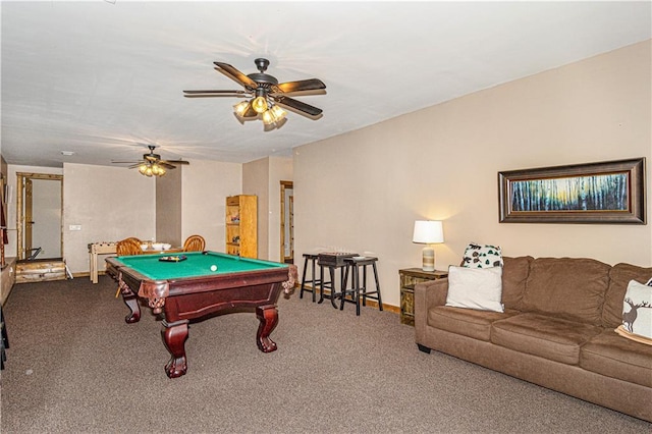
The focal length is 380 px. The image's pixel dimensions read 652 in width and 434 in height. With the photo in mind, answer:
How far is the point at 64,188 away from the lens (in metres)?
8.36

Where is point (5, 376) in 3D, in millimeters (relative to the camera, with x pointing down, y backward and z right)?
(1271, -3021, -2553)

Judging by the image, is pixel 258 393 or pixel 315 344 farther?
pixel 315 344

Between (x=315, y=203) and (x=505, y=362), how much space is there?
418 centimetres

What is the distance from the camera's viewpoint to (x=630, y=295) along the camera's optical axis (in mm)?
2588

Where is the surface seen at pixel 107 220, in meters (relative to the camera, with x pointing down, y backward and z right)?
(0.08, -8.87, -5.11)

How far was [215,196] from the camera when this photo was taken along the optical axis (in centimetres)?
856

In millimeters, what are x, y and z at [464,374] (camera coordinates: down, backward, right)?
(1266, -3049, 1110)

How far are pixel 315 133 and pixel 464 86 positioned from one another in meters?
2.58

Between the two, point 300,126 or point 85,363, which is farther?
point 300,126

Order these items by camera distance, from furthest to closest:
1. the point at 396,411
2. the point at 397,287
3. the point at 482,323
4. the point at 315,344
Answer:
the point at 397,287
the point at 315,344
the point at 482,323
the point at 396,411

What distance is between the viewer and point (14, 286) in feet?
23.4

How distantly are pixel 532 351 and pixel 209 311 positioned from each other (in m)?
2.51

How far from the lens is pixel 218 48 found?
303 cm

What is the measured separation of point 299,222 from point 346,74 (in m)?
3.67

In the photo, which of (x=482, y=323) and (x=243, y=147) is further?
(x=243, y=147)

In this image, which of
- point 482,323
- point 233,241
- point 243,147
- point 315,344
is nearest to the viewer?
point 482,323

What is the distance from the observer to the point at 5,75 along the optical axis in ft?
11.5

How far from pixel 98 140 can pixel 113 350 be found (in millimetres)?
3956

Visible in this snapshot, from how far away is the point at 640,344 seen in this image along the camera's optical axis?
237 cm

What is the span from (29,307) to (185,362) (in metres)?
3.96

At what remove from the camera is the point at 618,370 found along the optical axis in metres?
2.30

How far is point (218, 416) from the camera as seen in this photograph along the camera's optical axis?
7.96 ft
